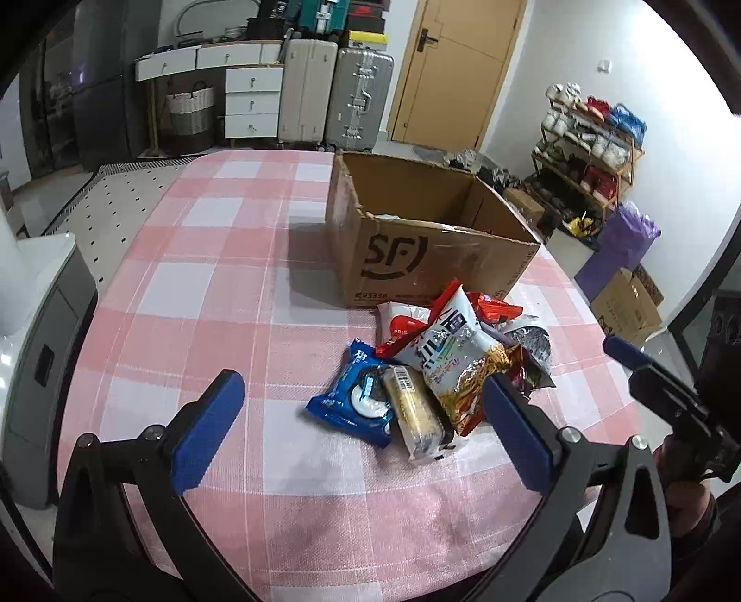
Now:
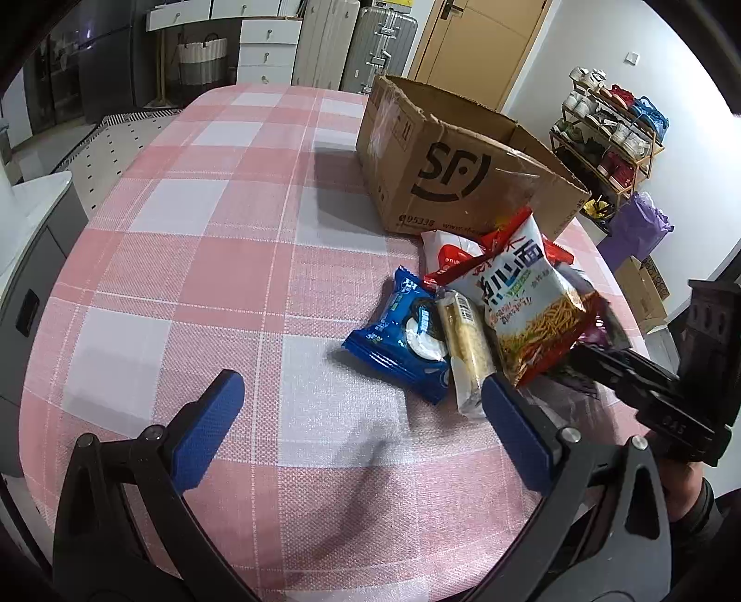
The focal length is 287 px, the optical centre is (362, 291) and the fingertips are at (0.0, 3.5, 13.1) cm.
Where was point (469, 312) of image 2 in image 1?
[407, 378]
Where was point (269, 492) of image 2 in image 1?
[257, 513]
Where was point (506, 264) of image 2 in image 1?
[435, 334]
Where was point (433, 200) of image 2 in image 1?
[382, 279]
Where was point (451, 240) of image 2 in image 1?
[401, 310]
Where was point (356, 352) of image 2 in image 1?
[316, 413]
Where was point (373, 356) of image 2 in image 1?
[329, 415]
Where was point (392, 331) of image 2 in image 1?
[341, 397]
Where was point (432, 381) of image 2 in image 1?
[376, 433]
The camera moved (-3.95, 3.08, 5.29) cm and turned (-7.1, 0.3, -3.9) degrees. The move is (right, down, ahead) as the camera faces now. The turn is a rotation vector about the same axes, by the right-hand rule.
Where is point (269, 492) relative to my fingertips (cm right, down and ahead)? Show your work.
Same point in image 1: (257, 513)
Lens distortion: too large to triangulate
Depth by eye ≈ 12.2 cm
Right of the camera ≈ -5.1 cm
Down from the camera ≈ 11.0 cm
Offset = (right, down, depth) - fingertips = (-5.1, 11.0, 12.2) - (0.0, 3.5, 13.1) = (-5.1, 7.5, -0.9) cm
Between the fingers? no
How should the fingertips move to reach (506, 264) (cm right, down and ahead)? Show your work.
Same point in image 1: (435, 334)
Lens distortion: too large to triangulate
Depth by eye ≈ 17.2 cm
Right of the camera ≈ 9.6 cm
Down from the camera ≈ -1.8 cm
Offset = (right, down, depth) - fingertips = (9.6, -1.8, 17.2) - (0.0, 3.5, 13.1) = (9.6, -5.3, 4.1) cm
Between the fingers? no
